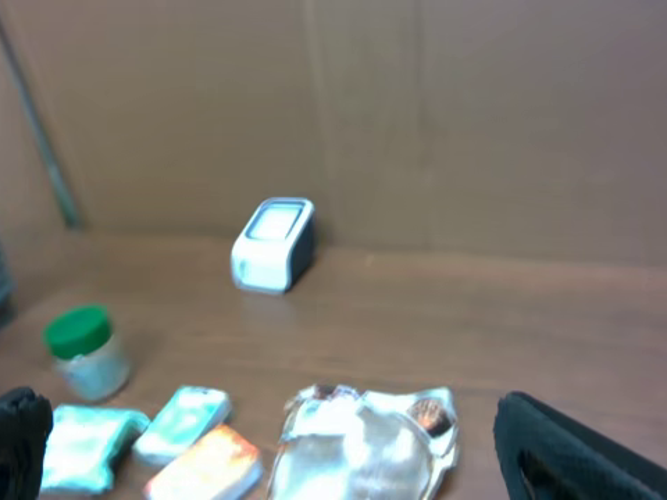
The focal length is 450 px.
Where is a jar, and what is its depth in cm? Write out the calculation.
Pixel: (82, 345)
Endpoints: (69, 311), (106, 396)
Apparent size = √((106 − 69)² + (396 − 311)²) = 93 px
Physical size ≈ 9.9 cm
Distance = focal length × physical size ÷ apparent size = 450 × 9.9 ÷ 93 = 47.9 cm
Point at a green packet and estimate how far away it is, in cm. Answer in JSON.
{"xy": [95, 432], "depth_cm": 38.9}
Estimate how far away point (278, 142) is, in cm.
69.2
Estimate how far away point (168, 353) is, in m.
0.53
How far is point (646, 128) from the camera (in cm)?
46.4
